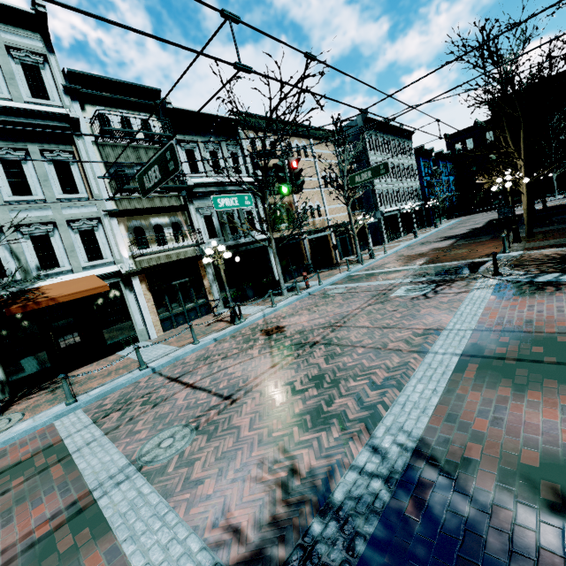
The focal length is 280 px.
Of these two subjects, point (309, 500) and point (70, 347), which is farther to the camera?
point (70, 347)

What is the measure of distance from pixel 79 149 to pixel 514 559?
1668 centimetres

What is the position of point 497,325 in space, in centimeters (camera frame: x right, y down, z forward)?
(497, 97, 655)

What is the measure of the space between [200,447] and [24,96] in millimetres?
14916

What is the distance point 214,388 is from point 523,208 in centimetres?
1753

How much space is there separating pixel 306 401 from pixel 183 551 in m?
2.84

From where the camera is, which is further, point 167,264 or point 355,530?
point 167,264

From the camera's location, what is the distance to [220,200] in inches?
366

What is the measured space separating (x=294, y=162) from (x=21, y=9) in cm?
1325

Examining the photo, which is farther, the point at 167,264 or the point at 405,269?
the point at 405,269

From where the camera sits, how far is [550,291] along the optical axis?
25.3 feet

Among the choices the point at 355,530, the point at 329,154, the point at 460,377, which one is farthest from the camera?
the point at 329,154

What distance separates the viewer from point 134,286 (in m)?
13.1

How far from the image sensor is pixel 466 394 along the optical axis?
14.8 feet

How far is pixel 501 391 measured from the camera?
4.38 m

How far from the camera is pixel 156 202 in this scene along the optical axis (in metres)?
14.6

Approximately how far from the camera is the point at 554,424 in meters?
3.58

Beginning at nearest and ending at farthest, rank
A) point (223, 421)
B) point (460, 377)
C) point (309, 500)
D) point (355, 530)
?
point (355, 530) < point (309, 500) < point (460, 377) < point (223, 421)

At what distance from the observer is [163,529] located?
3.48 meters

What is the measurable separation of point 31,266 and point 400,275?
16056 millimetres

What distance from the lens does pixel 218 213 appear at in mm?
16875

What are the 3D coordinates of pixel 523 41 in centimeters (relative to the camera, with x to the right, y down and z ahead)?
(1241, -1246, 1458)

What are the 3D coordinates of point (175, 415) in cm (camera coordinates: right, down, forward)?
(-234, 287, 615)
